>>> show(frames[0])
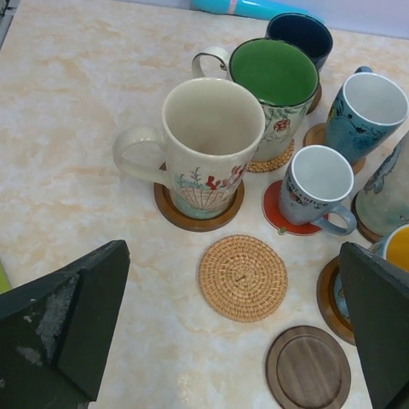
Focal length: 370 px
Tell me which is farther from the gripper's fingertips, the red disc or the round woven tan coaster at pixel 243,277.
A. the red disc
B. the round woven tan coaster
A.
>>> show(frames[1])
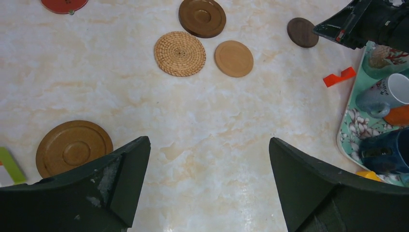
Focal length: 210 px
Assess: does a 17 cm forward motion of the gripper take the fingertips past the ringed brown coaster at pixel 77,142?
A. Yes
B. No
A.
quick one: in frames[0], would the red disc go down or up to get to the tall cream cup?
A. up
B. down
A.
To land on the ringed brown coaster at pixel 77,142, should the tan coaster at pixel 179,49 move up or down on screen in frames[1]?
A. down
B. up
A.
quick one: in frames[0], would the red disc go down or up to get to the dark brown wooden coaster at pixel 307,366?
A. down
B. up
A.
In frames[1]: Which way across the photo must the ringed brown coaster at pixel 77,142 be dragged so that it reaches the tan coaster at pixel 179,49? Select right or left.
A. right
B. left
A.
